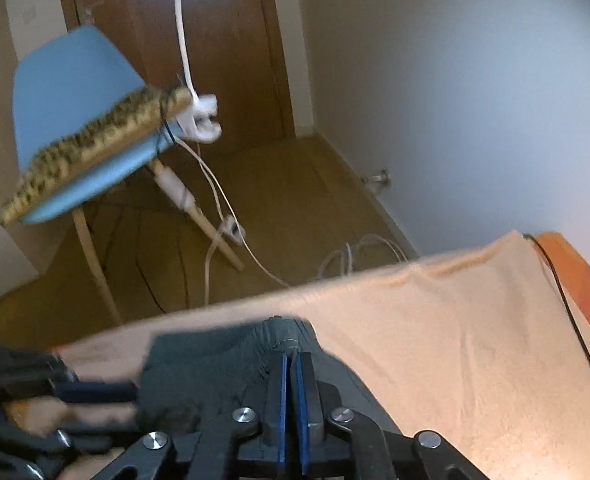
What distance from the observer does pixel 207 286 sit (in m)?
0.737

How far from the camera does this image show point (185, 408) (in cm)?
12.8

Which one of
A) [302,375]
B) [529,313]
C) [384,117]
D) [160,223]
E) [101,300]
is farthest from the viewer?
[160,223]

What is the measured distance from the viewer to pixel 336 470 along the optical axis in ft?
0.186

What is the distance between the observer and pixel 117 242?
38.57 inches

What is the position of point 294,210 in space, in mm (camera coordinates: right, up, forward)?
(0, 94, 931)

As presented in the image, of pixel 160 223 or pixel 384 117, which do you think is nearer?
pixel 384 117

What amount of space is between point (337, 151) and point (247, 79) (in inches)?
23.26

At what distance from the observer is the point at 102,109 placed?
0.588m

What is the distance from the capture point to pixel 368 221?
83.6 cm

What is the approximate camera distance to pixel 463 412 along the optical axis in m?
0.119

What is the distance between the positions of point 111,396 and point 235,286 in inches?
23.51

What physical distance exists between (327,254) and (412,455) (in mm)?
706

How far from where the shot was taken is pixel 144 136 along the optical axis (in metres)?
0.377

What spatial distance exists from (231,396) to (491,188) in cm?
45.0

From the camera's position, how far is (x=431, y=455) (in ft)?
0.172

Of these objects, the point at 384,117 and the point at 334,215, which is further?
the point at 334,215

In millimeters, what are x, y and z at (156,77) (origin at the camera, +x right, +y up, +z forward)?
(-637, 805, 1104)

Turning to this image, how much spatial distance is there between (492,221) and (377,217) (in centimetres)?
47.2

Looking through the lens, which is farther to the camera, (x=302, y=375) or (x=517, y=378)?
(x=517, y=378)

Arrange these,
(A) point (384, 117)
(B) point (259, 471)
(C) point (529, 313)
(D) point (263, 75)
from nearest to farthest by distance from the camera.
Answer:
(B) point (259, 471) < (C) point (529, 313) < (A) point (384, 117) < (D) point (263, 75)

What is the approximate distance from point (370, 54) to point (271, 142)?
34.72 inches

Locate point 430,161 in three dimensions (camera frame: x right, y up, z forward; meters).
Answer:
(0.274, 0.170, 0.531)
